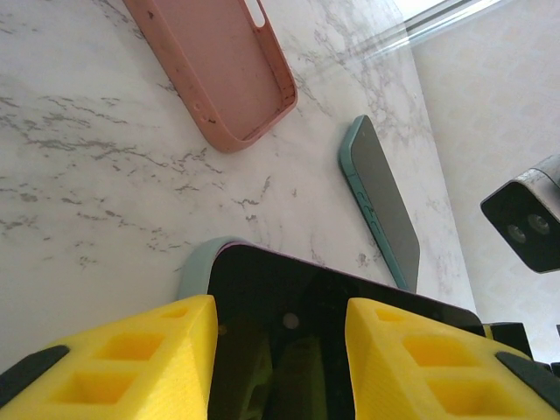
1. Is the pale grey phone case at (194, 267) positioned within 1 centimeter of the gripper's forward line of sight? (Y/N)
N
2. in the image, relative to the pale grey phone case at (194, 267), is the teal-edged phone at (380, 206) left or right?
right
3. Which way along the left-right axis of the frame is the pink case at (219, 70) from the hand?
left
4. Image-space vertical direction needed to move the pink case at (219, 70) onto the teal-edged phone at (380, 206): up or down?
down
